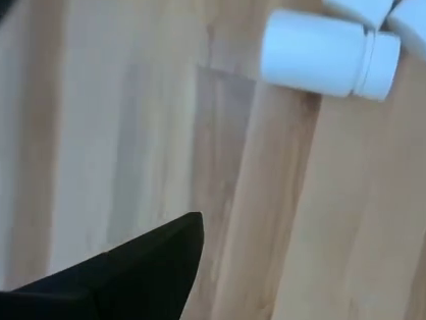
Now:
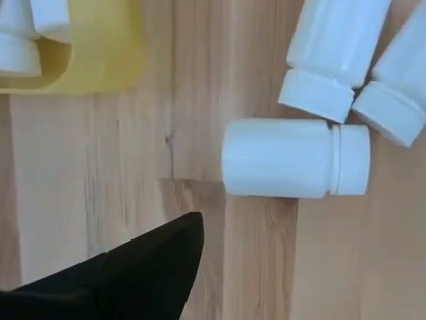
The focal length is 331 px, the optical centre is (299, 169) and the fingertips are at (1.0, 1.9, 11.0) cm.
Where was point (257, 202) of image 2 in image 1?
[282, 102]
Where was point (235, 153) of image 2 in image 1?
[277, 39]
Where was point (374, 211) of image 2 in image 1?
[390, 121]
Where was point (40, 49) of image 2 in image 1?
out of view
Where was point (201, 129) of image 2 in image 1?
[242, 23]
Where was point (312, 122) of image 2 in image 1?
[350, 23]
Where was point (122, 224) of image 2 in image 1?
[155, 107]
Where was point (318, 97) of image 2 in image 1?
out of view
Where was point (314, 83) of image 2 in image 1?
out of view
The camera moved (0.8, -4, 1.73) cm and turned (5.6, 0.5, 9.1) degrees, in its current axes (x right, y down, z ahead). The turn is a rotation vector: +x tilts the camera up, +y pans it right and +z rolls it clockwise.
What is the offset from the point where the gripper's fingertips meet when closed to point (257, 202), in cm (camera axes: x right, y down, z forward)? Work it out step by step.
Match in image 1: (282, 102)
Lens distortion: small
Without the rotation = (282, 102) rotated by (-5.6, -0.5, -9.1) degrees = (272, 139)
Parallax in y = 139 − 202 = -63 px
Pixels from centre = 139 − 169 = -30 px
Depth = (focal length × move down − pixels from centre × move ahead) ÷ parallax = (331 × (-4) − (-30) × 1.73) ÷ (-63) = (-1324 − (-51.9)) ÷ (-63) = -1272.1 ÷ (-63) = 20.2 cm
Right of the camera = (x − centre x) × depth ÷ focal length = (257 − 299) × 20.2 ÷ 331 = -2.6 cm
Down from the camera = (y − centre y) × depth ÷ focal length = (202 − 169) × 20.2 ÷ 331 = 2.0 cm
Offset = (right, down, depth) − fingertips = (-2.6, 2.0, 20.2) − (1.0, 1.9, 11.0) = (-3.6, 0.1, 9.2) cm
Between the fingers? no
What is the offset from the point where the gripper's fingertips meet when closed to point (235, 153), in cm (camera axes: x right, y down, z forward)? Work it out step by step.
Match in image 1: (277, 39)
Lens distortion: small
Without the rotation = (277, 39) rotated by (-5.6, -0.5, -9.1) degrees = (258, 80)
Parallax in y = 80 − 153 = -73 px
Pixels from centre = 80 − 169 = -89 px
Depth = (focal length × move down − pixels from centre × move ahead) ÷ parallax = (331 × (-4) − (-89) × 1.73) ÷ (-73) = (-1324 − (-153.97)) ÷ (-73) = -1170.03 ÷ (-73) = 16.0 cm
Right of the camera = (x − centre x) × depth ÷ focal length = (235 − 299) × 16.0 ÷ 331 = -3.1 cm
Down from the camera = (y − centre y) × depth ÷ focal length = (153 − 169) × 16.0 ÷ 331 = -0.8 cm
Offset = (right, down, depth) − fingertips = (-3.1, -0.8, 16.0) − (1.0, 1.9, 11.0) = (-4.1, -2.7, 5.0) cm
Between the fingers? no
